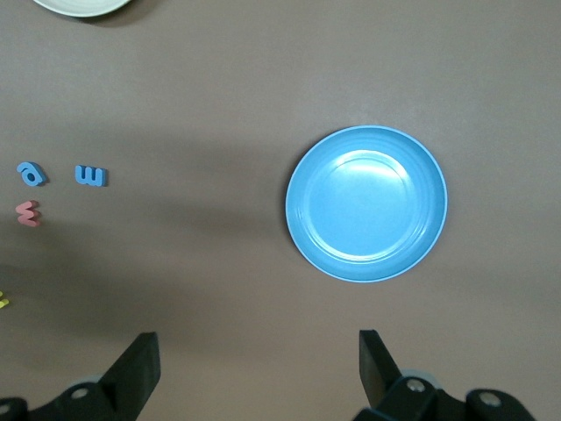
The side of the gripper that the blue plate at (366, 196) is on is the right.
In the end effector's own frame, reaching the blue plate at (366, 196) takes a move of 0.121 m right, 0.047 m up and 0.275 m forward.
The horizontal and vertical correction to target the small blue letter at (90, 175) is 0.238 m left and 0.074 m up.
